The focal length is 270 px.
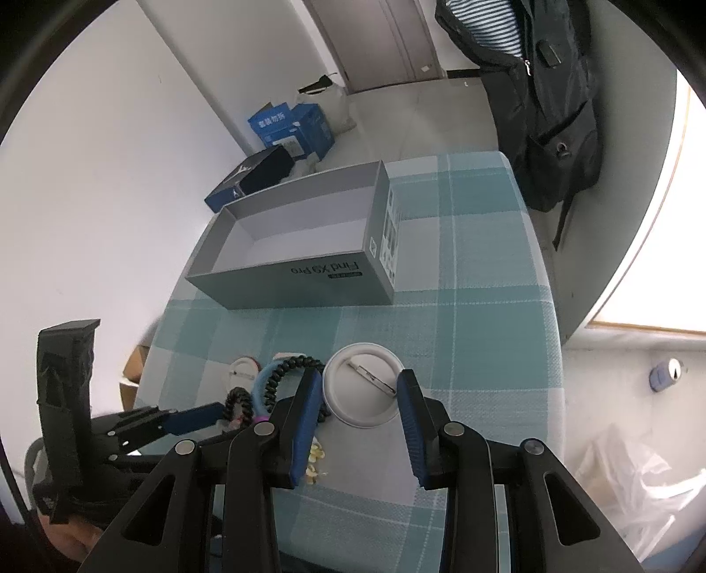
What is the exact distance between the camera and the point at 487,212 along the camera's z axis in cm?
20.7

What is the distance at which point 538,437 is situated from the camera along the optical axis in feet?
0.385

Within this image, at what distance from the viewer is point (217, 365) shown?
234 millimetres

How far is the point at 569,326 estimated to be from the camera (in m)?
0.441

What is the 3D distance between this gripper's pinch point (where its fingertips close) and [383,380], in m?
0.011

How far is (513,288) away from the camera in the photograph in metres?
0.168

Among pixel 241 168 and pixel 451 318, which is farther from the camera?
pixel 241 168

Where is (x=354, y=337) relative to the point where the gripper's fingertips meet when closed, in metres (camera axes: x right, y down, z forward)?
(-0.006, -0.013, 0.069)

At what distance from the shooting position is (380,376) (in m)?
0.124

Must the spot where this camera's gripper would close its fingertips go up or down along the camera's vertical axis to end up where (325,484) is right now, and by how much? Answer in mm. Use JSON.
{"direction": "down", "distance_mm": 81}

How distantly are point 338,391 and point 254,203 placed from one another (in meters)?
0.219

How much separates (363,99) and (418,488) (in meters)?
2.340

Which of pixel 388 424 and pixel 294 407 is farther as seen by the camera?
pixel 388 424

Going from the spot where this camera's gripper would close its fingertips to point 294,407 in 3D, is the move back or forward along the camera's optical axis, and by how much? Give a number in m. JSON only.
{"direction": "back", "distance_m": 0.041}

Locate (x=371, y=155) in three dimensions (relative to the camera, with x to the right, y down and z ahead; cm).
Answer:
(5.0, -70.7, 114.4)

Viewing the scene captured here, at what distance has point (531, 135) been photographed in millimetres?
275

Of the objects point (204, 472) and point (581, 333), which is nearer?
point (204, 472)

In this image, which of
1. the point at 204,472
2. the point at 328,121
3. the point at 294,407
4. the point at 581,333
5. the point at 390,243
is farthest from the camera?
the point at 328,121

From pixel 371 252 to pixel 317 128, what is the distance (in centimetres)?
139.4

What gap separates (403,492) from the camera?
0.433 ft

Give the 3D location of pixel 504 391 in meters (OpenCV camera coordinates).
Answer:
(0.086, 0.051, 0.140)

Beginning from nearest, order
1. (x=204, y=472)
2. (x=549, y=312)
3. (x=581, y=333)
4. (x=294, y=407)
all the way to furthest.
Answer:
1. (x=204, y=472)
2. (x=294, y=407)
3. (x=549, y=312)
4. (x=581, y=333)

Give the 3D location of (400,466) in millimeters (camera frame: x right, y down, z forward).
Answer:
(24, 96, 141)

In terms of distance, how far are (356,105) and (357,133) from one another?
61.3cm

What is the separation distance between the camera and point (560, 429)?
0.114 m

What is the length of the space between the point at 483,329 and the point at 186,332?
30.8 cm

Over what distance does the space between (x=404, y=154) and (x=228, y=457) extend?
1.260 meters
